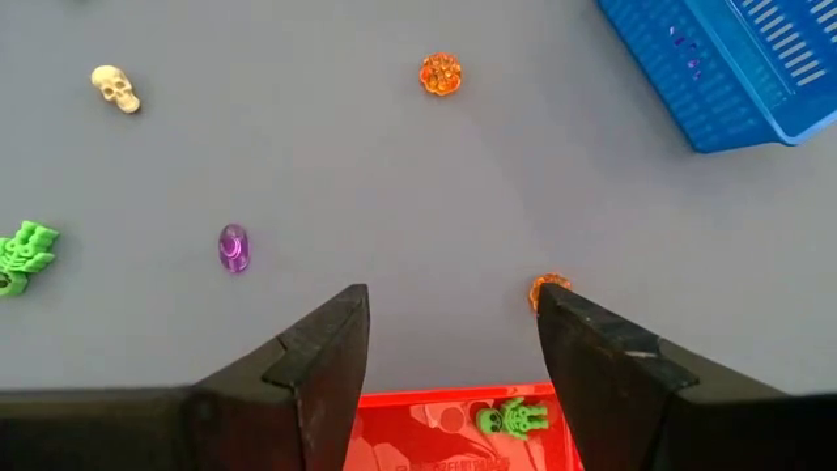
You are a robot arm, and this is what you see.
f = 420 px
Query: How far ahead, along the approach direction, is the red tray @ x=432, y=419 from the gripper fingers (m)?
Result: Roughly 0.068 metres.
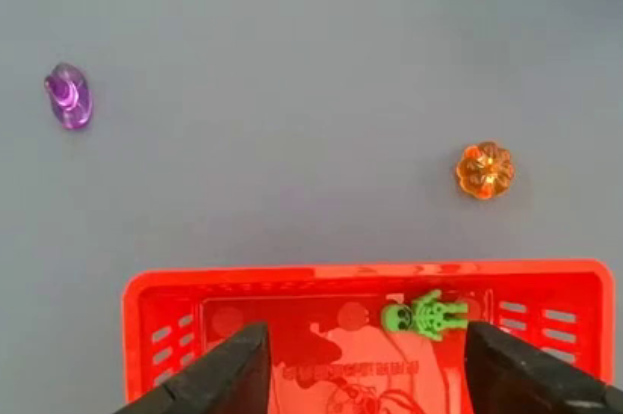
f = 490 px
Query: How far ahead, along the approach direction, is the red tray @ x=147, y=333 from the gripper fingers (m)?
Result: Roughly 0.031 metres.
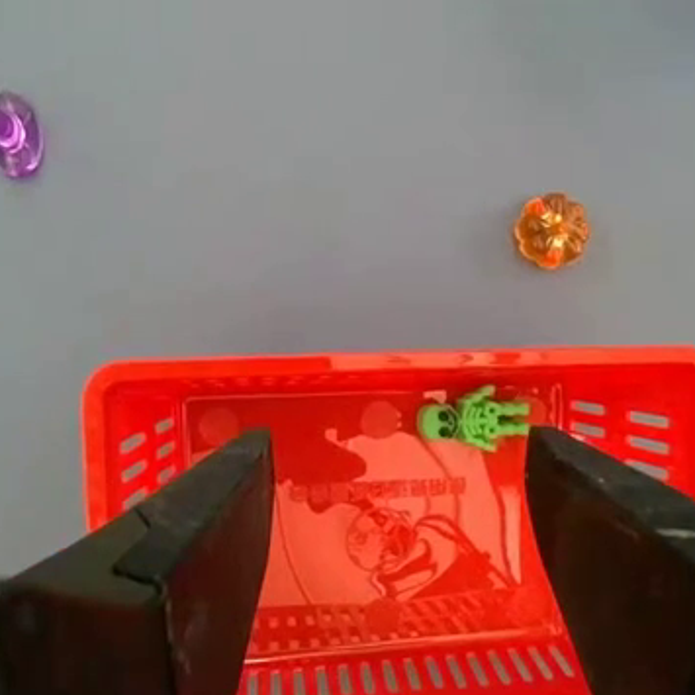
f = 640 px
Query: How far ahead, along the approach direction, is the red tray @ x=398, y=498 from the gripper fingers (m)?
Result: Roughly 0.079 metres.
